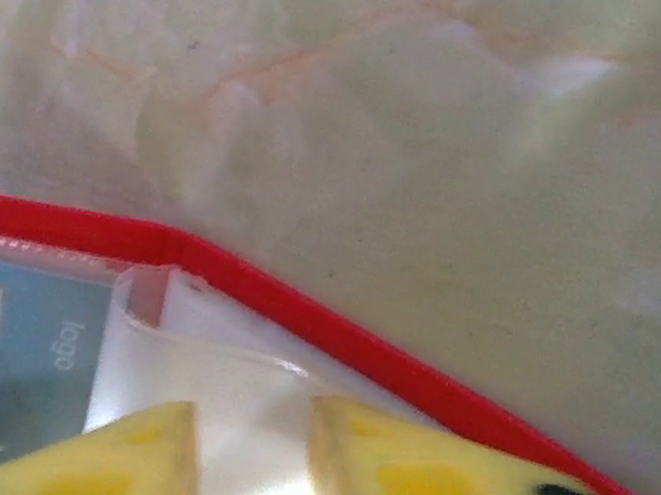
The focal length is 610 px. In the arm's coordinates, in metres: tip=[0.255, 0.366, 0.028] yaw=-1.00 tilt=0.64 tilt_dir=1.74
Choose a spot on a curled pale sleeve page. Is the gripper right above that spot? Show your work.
Curled pale sleeve page: at (240, 368)
Where the gripper would land: (256, 427)
Error right in the image ≈ -0.003 m
Error up in the image ≈ 0.009 m
Image right, in the arm's axes = (cos(yaw), sin(yaw)) = (cos(-1.00), sin(-1.00)) = (0.540, -0.841)
Image up, in the arm's axes = (-sin(yaw), cos(yaw)) = (0.841, 0.540)
Move = error right * image right + error up * image up = -0.003 * (0.540, -0.841) + 0.009 * (0.841, 0.540) = (0.006, 0.007) m
New position = tip + move = (0.255, 0.366) + (0.006, 0.007) = (0.261, 0.373) m
Distance to move = sqrt(0.006^2 + 0.007^2) = 0.009 m
Lined up (within 0.02 m)? 0.009 < 0.02, so yes
